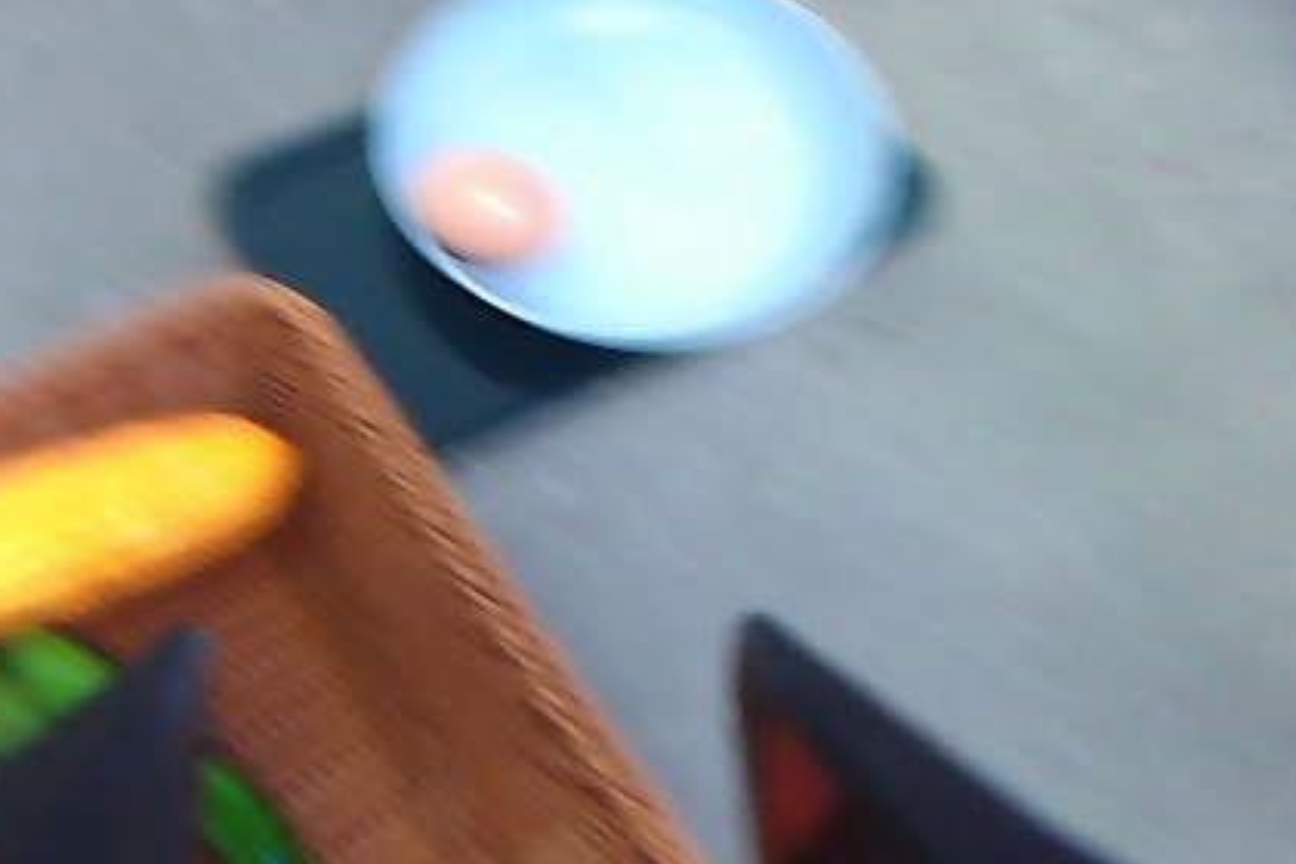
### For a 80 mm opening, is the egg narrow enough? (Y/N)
Y.

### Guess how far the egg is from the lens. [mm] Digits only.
544

